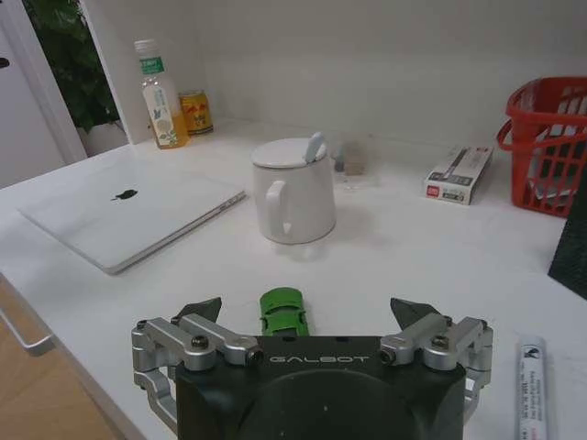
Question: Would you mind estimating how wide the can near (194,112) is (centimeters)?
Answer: 5.8 centimeters

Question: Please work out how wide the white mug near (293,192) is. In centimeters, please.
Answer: 8.6 centimeters

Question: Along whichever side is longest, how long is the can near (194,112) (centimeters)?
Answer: 8.9 centimeters

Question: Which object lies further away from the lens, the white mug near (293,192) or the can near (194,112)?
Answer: The can

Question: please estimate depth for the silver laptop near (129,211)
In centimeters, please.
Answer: 47.7 centimeters

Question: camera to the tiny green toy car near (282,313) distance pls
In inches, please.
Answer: 10.8 inches

